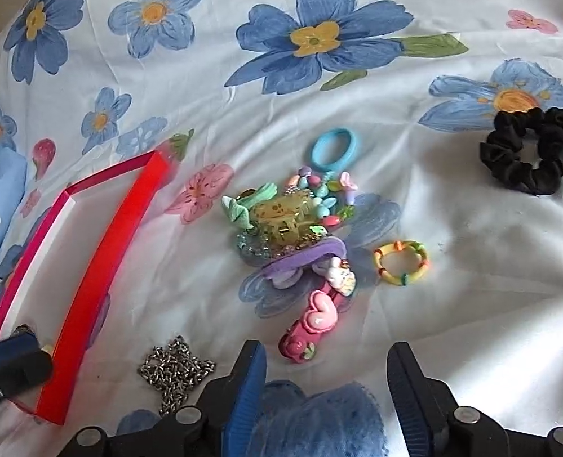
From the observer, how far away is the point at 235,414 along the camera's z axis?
7.8 cm

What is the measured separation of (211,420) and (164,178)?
35.6 cm

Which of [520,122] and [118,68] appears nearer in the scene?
[520,122]

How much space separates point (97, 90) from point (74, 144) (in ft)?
0.417

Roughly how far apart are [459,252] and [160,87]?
568 mm

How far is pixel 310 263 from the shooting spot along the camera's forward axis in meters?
0.199

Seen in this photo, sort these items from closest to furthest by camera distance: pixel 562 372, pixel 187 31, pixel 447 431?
pixel 447 431 → pixel 562 372 → pixel 187 31

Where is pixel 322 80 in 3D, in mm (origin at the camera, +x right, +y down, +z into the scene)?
(44, -175, 381)

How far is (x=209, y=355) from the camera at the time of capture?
190 mm

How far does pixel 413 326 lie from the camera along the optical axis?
0.150 meters

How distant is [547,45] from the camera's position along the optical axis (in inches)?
10.98

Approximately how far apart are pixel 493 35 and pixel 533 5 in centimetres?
14.3

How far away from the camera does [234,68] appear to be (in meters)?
0.510

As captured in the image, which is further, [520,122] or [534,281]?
[520,122]

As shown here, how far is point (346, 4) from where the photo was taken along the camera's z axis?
17.99 inches

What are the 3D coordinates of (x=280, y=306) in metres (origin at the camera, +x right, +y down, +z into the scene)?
(-0.001, 0.045, 0.197)

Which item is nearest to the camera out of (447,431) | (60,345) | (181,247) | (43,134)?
(447,431)

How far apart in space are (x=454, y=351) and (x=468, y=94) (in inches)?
9.37

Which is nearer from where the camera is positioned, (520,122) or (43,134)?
(520,122)

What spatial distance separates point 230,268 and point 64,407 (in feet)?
0.582

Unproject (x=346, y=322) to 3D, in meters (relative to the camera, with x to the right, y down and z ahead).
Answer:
(0.032, 0.048, 0.169)

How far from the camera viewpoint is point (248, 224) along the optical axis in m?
0.236

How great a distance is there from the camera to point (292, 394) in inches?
5.87
